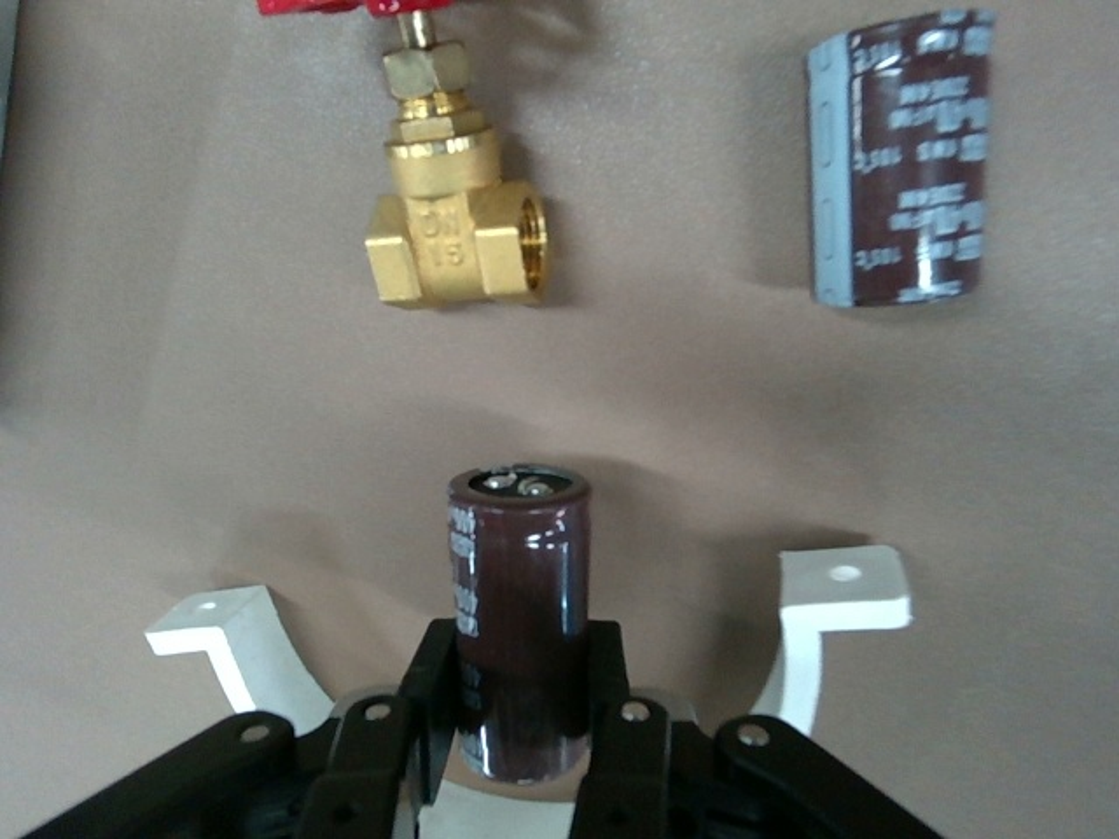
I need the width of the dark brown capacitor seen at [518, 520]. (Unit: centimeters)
I'd say 2.6 centimeters.
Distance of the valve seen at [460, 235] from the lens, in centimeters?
13.8 centimeters from the camera.
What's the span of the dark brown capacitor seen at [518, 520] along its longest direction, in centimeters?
I'd say 6.5 centimeters.
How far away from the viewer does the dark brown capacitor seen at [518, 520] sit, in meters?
It's roughly 0.127 meters from the lens.
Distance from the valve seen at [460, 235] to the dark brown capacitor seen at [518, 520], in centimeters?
Estimated: 5.9 centimeters.
